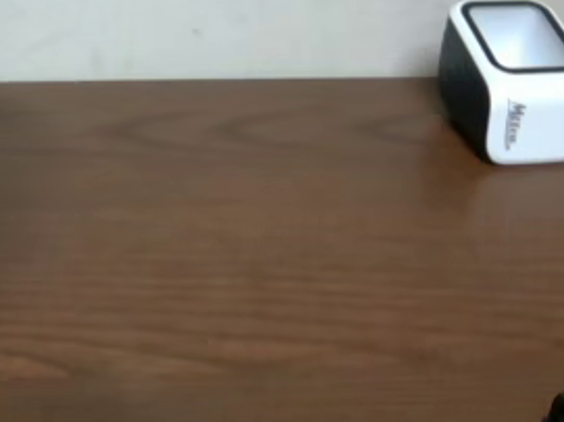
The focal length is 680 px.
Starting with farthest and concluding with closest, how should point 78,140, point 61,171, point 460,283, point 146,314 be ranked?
point 78,140 → point 61,171 → point 460,283 → point 146,314

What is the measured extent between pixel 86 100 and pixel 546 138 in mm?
363

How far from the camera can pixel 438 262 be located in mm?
409

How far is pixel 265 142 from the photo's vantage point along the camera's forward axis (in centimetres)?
52.0

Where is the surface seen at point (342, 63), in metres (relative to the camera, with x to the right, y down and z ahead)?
(0.053, -0.135, 0.622)

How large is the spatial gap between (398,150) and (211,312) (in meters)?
0.225

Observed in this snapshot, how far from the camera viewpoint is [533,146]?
501 mm

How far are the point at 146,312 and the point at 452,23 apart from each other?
0.326 m

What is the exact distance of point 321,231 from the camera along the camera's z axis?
16.84 inches

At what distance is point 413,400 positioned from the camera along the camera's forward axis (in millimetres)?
321

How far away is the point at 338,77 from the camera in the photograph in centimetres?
62.8

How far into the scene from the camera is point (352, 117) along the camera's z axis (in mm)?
563

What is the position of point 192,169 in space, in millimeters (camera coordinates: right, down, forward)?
(-65, -30, 479)

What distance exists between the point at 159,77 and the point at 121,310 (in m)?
0.304

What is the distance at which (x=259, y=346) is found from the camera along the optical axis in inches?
13.47

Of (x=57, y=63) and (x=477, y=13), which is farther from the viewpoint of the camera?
(x=57, y=63)

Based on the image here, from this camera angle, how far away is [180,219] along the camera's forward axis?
0.429 metres

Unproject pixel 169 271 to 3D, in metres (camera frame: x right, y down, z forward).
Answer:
(-0.065, 0.035, 0.385)

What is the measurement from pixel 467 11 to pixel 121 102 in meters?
0.286

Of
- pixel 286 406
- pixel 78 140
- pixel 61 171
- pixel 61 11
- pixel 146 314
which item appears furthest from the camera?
pixel 61 11

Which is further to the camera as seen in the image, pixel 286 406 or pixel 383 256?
pixel 383 256

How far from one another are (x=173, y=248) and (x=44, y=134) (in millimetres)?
181

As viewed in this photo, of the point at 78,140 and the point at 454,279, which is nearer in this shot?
the point at 454,279
